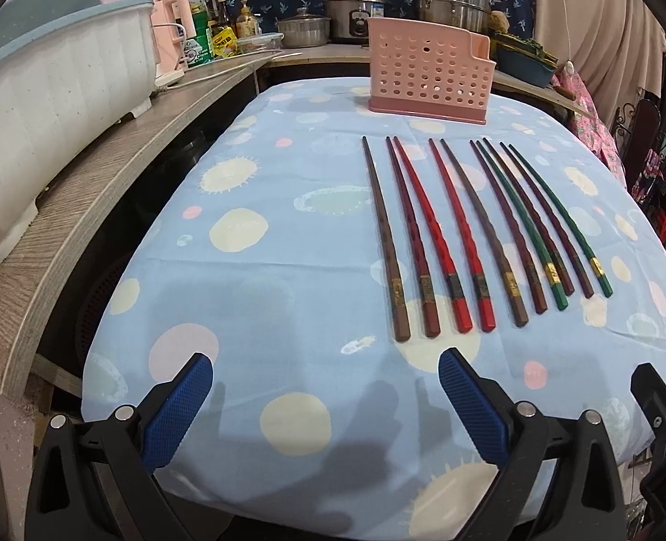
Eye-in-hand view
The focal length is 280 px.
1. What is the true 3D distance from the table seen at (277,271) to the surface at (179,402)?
0.117 m
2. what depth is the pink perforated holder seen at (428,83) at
0.309 m
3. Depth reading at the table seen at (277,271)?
0.185 m
